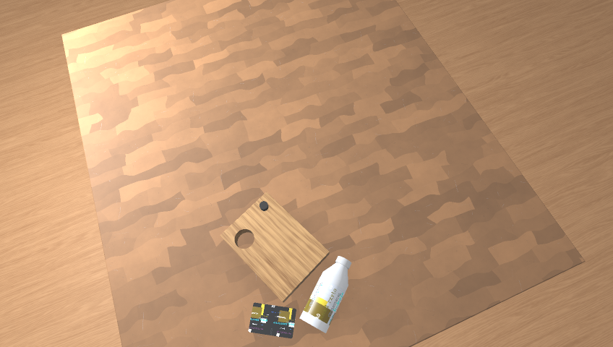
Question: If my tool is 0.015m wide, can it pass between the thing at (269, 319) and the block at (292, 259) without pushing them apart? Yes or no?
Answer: No.

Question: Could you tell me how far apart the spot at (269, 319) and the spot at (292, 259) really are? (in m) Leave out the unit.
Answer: 0.122

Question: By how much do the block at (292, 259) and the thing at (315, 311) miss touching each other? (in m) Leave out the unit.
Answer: 0.017

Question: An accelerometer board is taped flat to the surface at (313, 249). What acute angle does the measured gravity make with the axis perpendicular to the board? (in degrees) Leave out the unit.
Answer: 0

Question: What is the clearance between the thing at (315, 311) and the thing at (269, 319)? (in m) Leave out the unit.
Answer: 0.018

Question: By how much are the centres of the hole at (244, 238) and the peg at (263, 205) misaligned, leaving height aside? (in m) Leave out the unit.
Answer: 0.077

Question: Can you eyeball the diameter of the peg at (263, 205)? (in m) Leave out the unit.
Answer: 0.018

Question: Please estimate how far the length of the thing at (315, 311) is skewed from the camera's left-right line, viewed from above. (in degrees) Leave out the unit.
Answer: 62

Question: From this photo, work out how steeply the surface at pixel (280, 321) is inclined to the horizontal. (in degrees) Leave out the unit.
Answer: 0

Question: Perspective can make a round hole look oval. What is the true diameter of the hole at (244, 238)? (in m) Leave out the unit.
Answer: 0.041

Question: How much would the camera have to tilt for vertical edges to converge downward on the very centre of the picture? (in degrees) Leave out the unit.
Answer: 23

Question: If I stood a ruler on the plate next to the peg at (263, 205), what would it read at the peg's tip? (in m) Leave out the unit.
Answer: 0.013

